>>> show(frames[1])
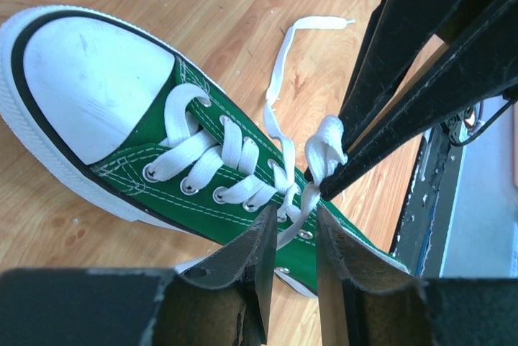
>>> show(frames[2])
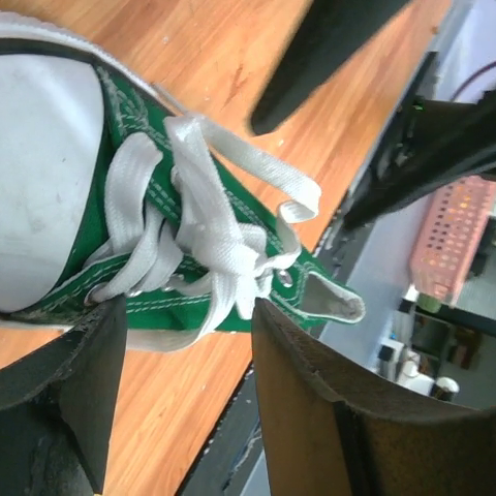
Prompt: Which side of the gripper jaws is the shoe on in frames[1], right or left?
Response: left

